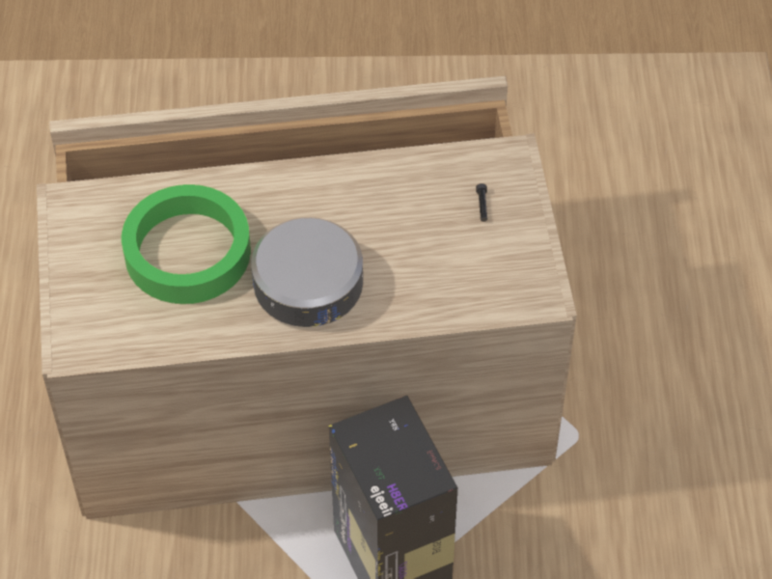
The picture puts the surface at <441, 361> at a depth of 1.4 meters.
The scene depth at the box near <392, 495> is 1.4 meters.
The distance from the camera to the can near <307, 272> is 1.4 meters.
From the look of it, the bolt near <482, 201> is 1.5 meters from the camera.
In this image, the depth of the surface at <580, 296> is roughly 1.7 meters.
